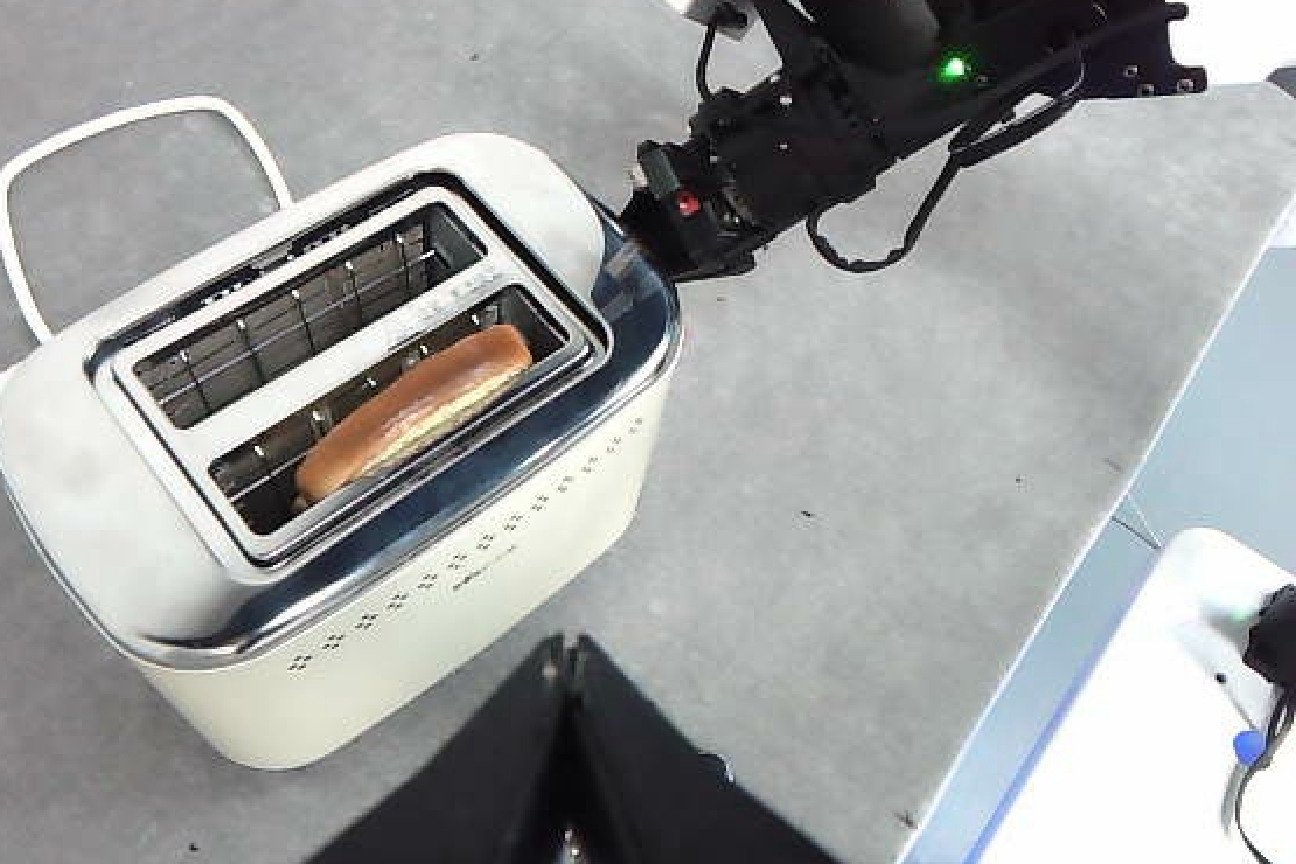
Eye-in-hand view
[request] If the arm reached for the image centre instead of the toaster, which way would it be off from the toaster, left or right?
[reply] Right
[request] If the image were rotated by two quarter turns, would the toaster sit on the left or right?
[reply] Right
